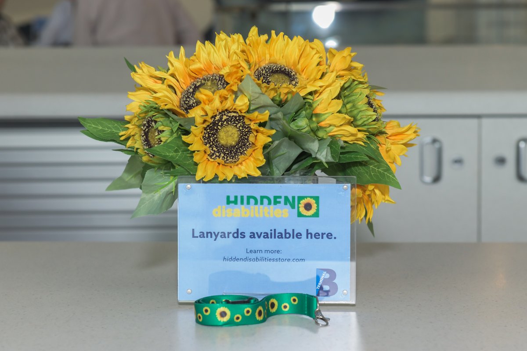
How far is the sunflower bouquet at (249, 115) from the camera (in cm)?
106.6
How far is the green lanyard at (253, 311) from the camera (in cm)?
105.9
